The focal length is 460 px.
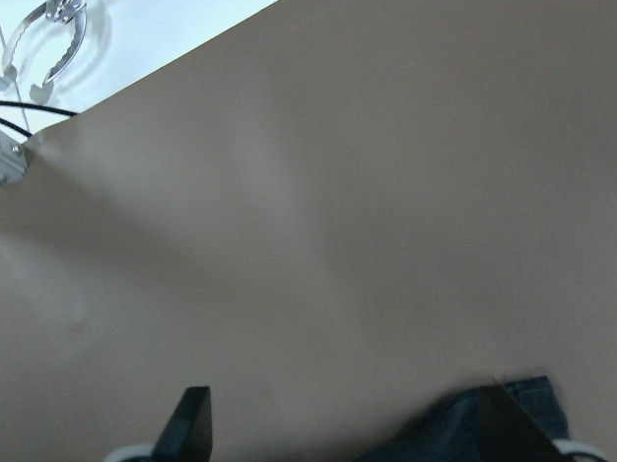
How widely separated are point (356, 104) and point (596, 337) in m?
0.21

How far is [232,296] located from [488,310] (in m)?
0.17

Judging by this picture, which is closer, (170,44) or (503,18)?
(503,18)

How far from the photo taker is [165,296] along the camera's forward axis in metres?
0.33

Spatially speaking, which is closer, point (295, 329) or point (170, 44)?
point (295, 329)

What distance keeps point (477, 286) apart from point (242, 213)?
0.16 meters

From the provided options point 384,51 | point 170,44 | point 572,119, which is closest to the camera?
point 572,119

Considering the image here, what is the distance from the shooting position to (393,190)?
0.31 meters

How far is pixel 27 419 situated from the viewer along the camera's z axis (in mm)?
329

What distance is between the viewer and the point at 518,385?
9.80 inches

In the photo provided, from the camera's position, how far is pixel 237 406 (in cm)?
29.4

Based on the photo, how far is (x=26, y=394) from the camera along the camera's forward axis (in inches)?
13.12

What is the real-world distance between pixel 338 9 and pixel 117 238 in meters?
0.25

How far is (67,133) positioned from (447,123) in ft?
1.01

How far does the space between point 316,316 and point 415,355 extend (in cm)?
6.5

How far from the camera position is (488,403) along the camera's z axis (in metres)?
0.13

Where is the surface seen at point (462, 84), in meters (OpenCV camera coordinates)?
(0.111, -0.106, 0.328)

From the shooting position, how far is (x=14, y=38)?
507 millimetres

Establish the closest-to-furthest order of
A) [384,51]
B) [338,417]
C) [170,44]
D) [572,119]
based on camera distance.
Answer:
[338,417], [572,119], [384,51], [170,44]

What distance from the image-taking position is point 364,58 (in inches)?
13.55

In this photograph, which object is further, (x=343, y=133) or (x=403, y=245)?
(x=343, y=133)

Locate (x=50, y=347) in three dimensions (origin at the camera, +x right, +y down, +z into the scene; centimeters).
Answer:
(-19.2, 8.7, 34.0)

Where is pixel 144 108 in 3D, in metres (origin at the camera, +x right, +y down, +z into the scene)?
(-0.133, -0.099, 0.370)
